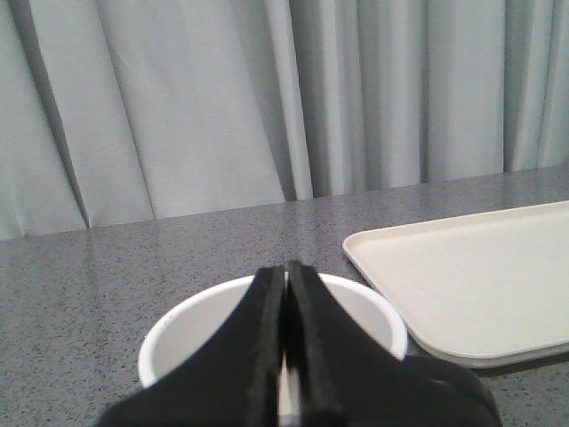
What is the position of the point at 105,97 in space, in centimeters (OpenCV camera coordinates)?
(-23.3, -12.5, 57.0)

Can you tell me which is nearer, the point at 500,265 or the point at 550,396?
the point at 550,396

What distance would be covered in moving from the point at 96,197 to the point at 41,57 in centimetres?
19.0

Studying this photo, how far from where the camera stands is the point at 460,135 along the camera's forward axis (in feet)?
2.25

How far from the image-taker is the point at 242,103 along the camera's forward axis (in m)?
0.60

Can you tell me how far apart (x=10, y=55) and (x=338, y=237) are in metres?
0.46

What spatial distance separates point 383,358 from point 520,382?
8.69 inches

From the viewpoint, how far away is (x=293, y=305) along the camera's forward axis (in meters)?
0.10

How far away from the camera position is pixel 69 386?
0.921ft

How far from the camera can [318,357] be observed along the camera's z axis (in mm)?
73

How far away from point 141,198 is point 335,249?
310 mm

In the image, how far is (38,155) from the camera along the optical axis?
57.8 cm

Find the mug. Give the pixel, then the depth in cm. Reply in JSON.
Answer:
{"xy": [372, 324], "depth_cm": 20.5}

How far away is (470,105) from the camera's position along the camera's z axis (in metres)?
0.67

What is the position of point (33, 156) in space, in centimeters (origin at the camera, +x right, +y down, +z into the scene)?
(-33.1, -4.9, 57.7)

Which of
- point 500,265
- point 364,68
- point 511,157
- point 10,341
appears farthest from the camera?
point 511,157

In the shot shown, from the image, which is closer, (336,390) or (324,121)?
(336,390)

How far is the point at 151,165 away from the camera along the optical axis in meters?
0.62
